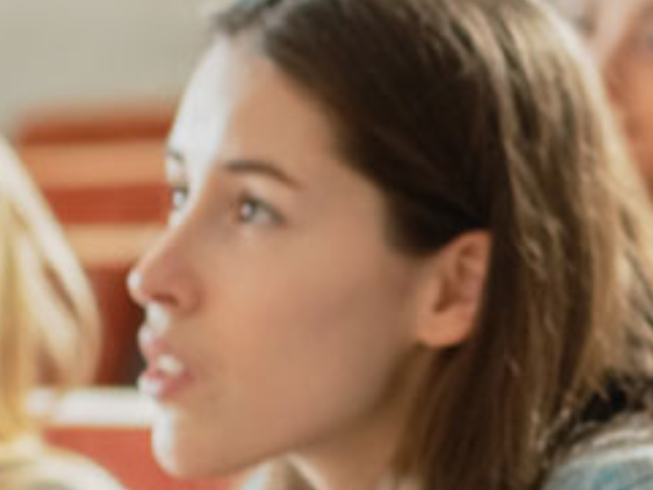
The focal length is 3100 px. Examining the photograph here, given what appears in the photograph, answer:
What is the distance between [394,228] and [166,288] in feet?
0.42

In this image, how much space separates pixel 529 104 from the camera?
5.71 ft

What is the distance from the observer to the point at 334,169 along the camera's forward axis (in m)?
1.74

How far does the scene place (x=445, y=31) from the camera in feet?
5.68

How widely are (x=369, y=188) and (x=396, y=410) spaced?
135mm

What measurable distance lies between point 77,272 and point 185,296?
0.58 m

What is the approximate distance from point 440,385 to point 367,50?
19 cm

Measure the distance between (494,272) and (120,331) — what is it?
2016 mm

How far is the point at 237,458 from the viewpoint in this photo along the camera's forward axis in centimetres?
174

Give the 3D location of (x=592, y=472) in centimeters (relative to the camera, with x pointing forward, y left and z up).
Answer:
(165, -14, -12)

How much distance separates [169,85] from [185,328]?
4.52 m

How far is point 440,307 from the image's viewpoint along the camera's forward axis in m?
1.75

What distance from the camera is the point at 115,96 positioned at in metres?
6.12

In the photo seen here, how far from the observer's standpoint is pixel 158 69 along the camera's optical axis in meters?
6.18

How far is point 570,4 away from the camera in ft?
9.81

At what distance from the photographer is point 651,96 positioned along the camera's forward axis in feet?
9.48

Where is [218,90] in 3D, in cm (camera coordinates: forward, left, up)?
(179, 6, 9)

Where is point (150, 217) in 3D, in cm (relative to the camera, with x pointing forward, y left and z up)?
(420, 23, 4)
